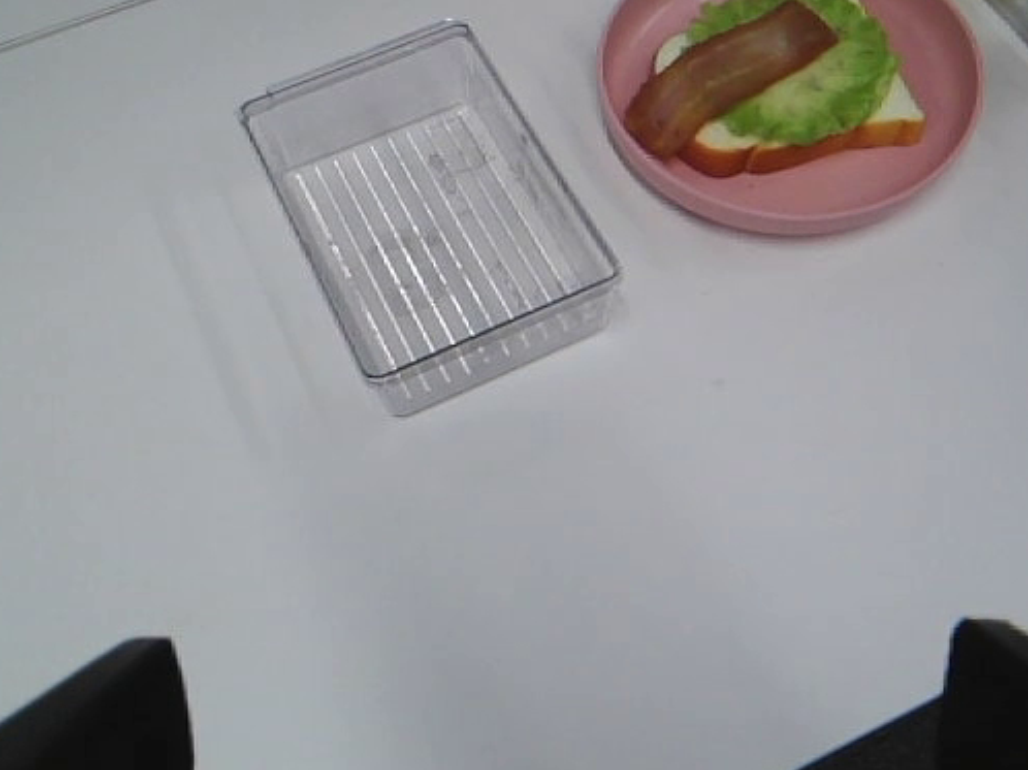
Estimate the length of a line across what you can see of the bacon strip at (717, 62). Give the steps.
True size: about 4.0 cm
Edges: (703, 41), (743, 99)
Size in the image = sqrt((743 - 703)^2 + (99 - 41)^2) = 70 px
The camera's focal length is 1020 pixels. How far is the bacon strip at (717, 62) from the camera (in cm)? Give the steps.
Depth = focal length * true size / size in the image = 1020 * 4.0 / 70 = 58.3 cm
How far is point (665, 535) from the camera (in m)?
0.472
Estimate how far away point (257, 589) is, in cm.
46.6
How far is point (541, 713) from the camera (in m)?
0.438
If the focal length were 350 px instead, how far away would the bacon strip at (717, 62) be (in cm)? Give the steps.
Depth = focal length * true size / size in the image = 350 * 4.0 / 70 = 20.0 cm
